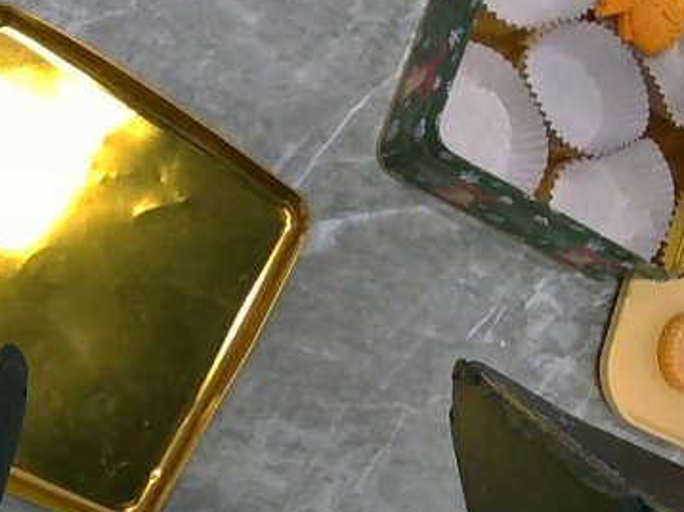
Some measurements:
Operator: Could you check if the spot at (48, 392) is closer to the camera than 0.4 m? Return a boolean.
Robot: True
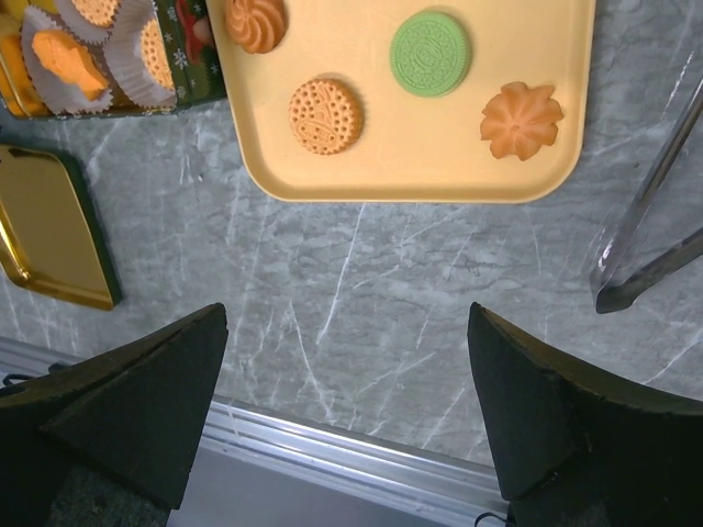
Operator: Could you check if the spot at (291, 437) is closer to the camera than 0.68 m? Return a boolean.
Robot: True
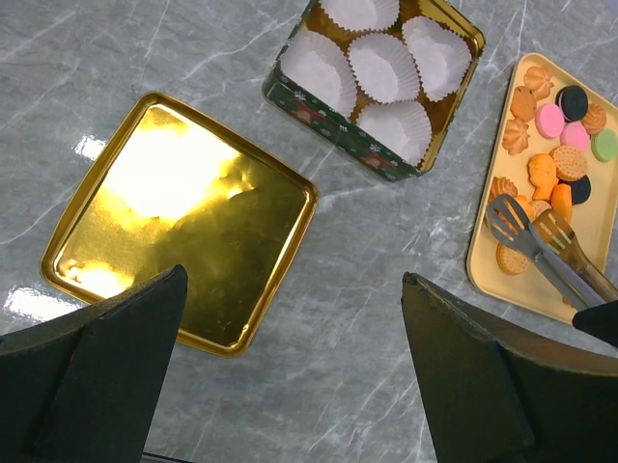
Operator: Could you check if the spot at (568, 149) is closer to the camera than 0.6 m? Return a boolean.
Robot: True
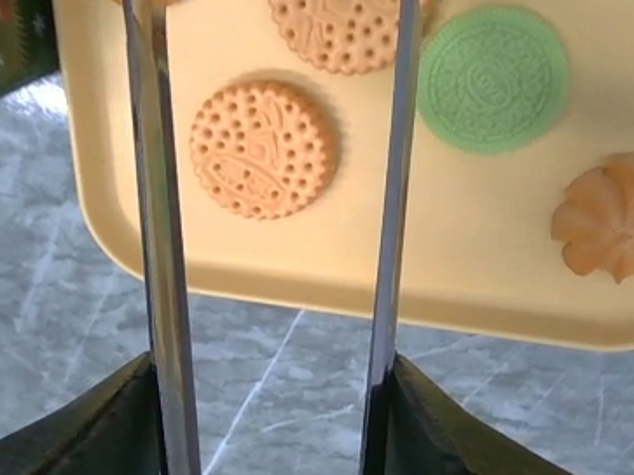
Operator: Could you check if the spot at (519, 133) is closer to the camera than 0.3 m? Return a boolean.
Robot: True
